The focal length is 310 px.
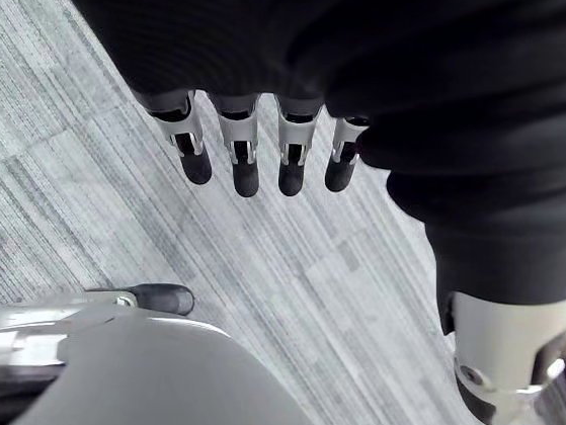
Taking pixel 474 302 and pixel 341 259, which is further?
pixel 341 259

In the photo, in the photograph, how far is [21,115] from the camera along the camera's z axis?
20.00 inches

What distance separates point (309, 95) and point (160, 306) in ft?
1.560

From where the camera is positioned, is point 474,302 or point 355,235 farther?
point 355,235

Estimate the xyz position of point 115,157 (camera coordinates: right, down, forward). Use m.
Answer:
(-0.276, -0.090, 0.534)

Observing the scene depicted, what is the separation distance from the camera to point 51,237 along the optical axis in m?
0.502

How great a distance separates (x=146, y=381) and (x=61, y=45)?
618 millimetres

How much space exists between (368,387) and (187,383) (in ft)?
2.092

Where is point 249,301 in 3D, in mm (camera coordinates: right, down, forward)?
(-63, 168, 571)

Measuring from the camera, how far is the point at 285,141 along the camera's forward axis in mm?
166

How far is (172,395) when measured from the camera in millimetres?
97

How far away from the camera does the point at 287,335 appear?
58.4 centimetres

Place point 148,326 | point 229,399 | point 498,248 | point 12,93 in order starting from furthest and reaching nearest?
1. point 12,93
2. point 148,326
3. point 229,399
4. point 498,248

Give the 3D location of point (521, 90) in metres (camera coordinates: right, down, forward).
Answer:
(0.037, -0.019, 0.046)

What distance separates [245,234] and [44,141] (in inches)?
13.54

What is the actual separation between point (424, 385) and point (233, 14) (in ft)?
2.636

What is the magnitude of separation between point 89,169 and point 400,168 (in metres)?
0.570

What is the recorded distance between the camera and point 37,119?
511 mm

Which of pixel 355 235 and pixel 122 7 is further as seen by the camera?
pixel 355 235

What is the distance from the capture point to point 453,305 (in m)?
0.079

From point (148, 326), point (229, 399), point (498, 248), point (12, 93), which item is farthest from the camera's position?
point (12, 93)

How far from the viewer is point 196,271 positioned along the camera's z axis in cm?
55.1

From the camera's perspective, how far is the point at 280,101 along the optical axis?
131 millimetres
